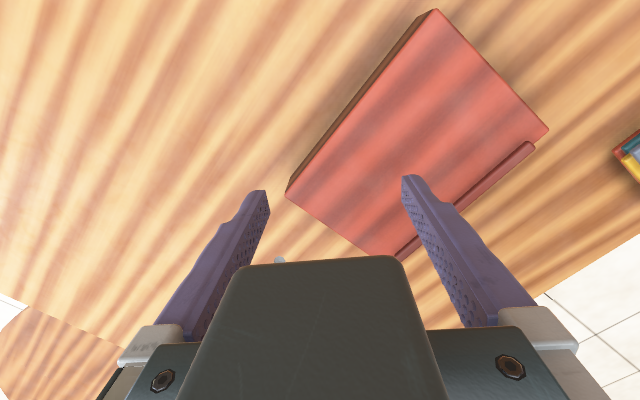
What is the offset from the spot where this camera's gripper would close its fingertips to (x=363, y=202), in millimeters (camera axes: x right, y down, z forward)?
(40, 6, 135)

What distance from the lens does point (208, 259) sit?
109mm

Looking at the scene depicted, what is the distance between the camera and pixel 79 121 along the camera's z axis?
1.096 feet

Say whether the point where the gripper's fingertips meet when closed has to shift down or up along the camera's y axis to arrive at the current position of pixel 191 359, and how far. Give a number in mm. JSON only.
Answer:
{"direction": "down", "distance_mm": 38}

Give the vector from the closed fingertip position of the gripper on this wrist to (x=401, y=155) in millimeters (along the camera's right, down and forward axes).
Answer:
(74, -42, 110)

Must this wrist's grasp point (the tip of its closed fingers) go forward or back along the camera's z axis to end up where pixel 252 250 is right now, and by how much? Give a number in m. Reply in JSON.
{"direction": "back", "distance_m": 0.033}

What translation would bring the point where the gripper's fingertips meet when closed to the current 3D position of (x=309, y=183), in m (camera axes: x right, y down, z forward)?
(-0.019, -0.015, 0.127)

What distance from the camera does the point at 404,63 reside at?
24.1cm

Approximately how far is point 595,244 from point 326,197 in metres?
0.390

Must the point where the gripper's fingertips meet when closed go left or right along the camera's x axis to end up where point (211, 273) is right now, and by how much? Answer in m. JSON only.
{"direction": "left", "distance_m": 0.048}

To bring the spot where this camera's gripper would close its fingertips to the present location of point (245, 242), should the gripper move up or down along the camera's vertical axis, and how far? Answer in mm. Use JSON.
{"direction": "down", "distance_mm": 22}

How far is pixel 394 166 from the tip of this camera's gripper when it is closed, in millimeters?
138

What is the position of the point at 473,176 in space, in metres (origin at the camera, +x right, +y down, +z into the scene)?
(0.159, -0.024, 0.285)

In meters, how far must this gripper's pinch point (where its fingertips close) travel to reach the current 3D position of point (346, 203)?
0.138

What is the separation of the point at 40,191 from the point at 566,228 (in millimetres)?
721

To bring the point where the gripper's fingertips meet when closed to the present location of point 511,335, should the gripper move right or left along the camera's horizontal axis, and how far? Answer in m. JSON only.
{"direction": "right", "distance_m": 0.030}

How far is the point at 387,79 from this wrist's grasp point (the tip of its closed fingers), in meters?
0.142

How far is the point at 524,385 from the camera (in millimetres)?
47

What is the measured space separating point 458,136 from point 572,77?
15.2 centimetres

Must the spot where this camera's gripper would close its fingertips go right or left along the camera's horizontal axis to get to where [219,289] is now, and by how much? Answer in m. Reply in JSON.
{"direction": "left", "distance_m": 0.043}
